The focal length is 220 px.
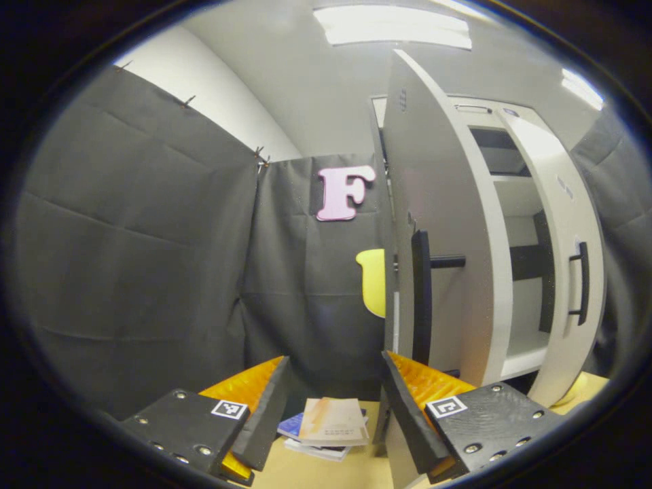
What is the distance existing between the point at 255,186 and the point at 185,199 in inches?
18.20

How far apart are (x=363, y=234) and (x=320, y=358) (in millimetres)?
600

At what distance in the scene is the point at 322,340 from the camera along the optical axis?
0.771 meters

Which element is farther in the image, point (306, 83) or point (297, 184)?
point (306, 83)

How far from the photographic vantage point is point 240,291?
35.23 inches

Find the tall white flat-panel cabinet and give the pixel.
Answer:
[524,204]

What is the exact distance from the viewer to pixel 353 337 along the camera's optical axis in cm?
74.6

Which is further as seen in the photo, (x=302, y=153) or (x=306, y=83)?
(x=302, y=153)

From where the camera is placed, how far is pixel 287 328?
81.1 centimetres

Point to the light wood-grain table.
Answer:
(303, 468)

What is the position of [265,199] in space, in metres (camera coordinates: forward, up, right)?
(1.069, 0.265, -0.311)

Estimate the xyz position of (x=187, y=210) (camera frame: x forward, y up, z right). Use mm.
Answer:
(718, 154, -542)

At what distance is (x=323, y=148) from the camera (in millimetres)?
2705

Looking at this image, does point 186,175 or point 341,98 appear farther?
point 341,98

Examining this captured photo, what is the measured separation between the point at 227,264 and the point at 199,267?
5.66 inches

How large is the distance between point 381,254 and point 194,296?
73.1 cm

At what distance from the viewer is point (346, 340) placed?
0.750m

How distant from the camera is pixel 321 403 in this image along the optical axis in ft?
1.807

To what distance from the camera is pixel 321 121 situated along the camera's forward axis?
2178 mm
